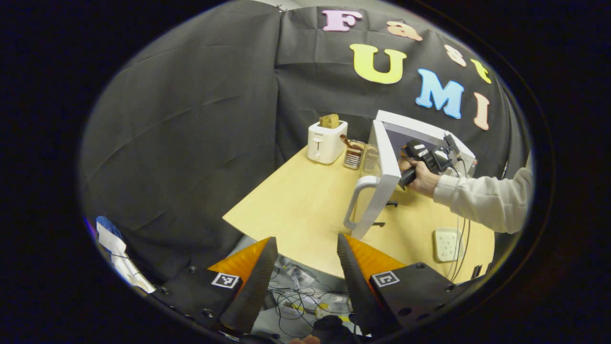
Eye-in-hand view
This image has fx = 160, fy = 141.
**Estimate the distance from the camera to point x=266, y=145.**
106.0cm

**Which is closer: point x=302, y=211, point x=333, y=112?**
point x=302, y=211

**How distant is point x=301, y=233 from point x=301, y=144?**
87.3cm

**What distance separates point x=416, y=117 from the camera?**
73.9cm

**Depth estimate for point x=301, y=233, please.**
41.7cm

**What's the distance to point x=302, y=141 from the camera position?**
113.8cm

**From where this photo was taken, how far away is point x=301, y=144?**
115.8cm

